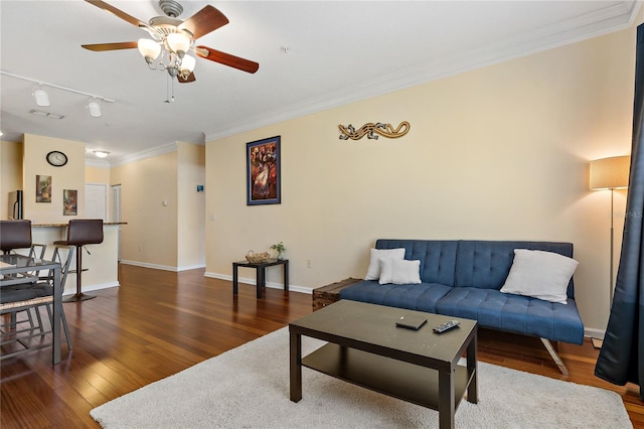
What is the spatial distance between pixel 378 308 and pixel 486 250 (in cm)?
151

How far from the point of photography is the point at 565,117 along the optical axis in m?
2.83

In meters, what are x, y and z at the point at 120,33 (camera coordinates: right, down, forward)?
(-1.78, -1.59, 2.75)

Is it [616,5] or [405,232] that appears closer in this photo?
[616,5]

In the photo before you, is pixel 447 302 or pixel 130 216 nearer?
pixel 447 302

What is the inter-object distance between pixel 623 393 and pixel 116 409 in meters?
3.00

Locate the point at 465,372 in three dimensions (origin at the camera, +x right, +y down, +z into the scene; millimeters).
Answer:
(814, 894, 1771)

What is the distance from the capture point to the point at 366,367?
1808mm

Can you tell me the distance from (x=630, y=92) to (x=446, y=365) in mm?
2870

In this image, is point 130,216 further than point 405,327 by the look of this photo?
Yes

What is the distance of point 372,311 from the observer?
2094 millimetres

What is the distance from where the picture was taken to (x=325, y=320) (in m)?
1.91

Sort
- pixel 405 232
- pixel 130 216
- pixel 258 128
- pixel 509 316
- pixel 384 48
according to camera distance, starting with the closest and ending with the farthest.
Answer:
pixel 509 316 < pixel 384 48 < pixel 405 232 < pixel 258 128 < pixel 130 216

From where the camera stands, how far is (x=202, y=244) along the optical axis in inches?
277

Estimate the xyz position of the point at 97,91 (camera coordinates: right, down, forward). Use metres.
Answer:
(-2.85, -1.56, 3.96)

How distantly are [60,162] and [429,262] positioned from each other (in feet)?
22.5

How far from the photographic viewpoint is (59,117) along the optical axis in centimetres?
484

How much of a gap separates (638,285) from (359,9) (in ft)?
8.79

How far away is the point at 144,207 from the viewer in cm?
734

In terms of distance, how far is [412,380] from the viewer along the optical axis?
1657 millimetres

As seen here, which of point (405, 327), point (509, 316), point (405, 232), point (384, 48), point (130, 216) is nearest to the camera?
point (405, 327)

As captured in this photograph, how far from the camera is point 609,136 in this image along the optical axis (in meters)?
2.67

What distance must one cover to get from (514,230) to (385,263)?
1282 millimetres
